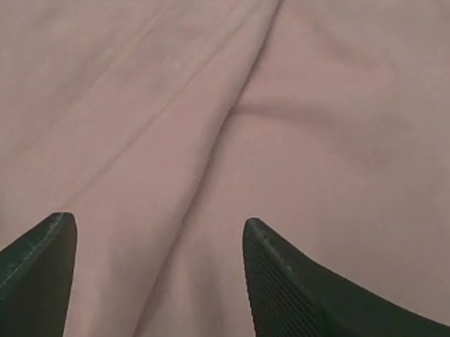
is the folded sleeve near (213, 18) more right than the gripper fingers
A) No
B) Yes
B) Yes
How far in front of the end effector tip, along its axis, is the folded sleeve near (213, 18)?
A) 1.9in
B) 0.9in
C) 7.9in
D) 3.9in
D) 3.9in
